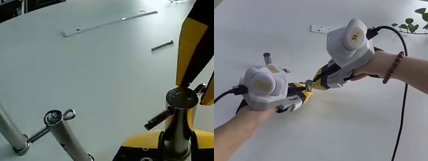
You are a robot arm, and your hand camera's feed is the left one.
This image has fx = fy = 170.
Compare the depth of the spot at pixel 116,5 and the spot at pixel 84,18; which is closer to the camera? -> Of the spot at pixel 116,5 and the spot at pixel 84,18, the camera is closer to the spot at pixel 84,18.
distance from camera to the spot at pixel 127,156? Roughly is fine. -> Seen from the camera, the spot at pixel 127,156 lies at a depth of 8 cm.
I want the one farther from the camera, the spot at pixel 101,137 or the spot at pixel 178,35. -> In this photo, of the spot at pixel 101,137 and the spot at pixel 178,35, the more distant one is the spot at pixel 178,35.
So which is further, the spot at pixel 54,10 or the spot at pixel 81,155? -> Of the spot at pixel 54,10 and the spot at pixel 81,155, the one farther from the camera is the spot at pixel 54,10.
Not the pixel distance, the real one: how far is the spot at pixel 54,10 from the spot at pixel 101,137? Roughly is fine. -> The 3D distance between the spot at pixel 54,10 and the spot at pixel 101,137 comes to 70 cm.
